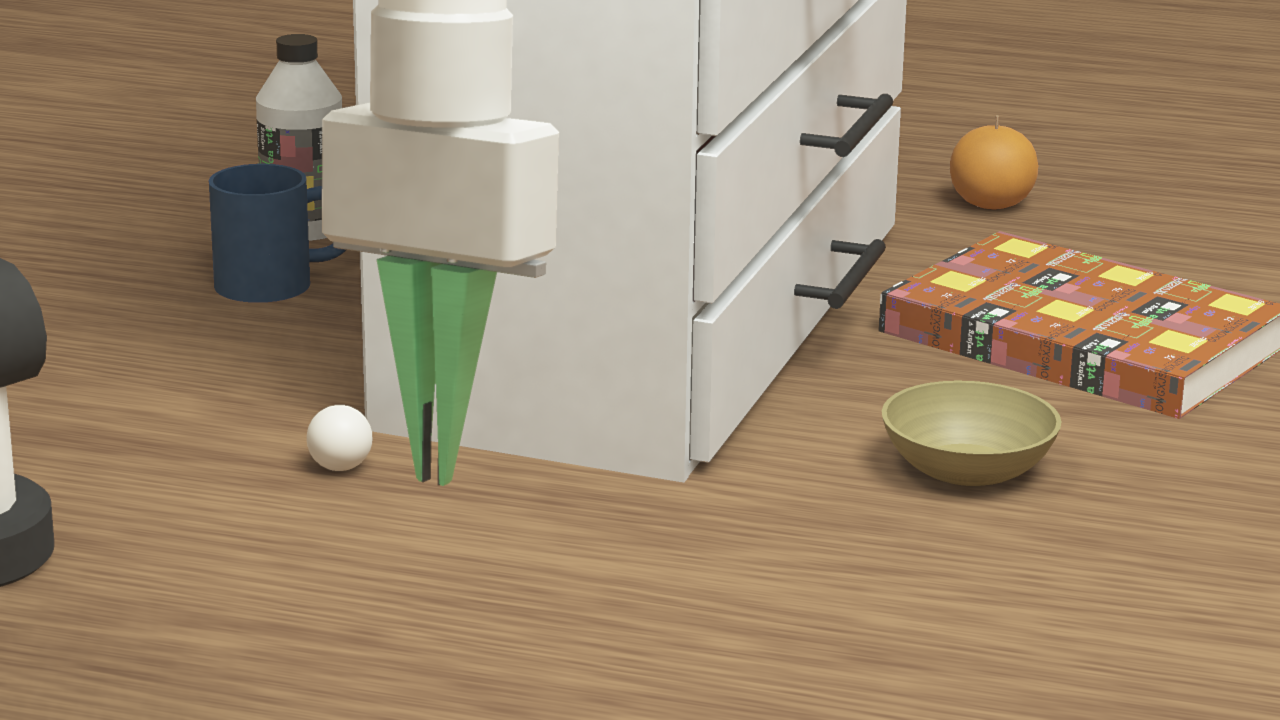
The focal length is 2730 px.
**Question:** what is distance of the mug at (x=262, y=232) to the camera
**Answer:** Roughly 1.89 m

**Question:** Q: distance between the ball at (x=339, y=438) and the mug at (x=262, y=232)?
**Answer:** Roughly 0.30 m

**Question:** I'd like the distance from the camera to the ball at (x=339, y=438).
**Answer:** Roughly 1.64 m

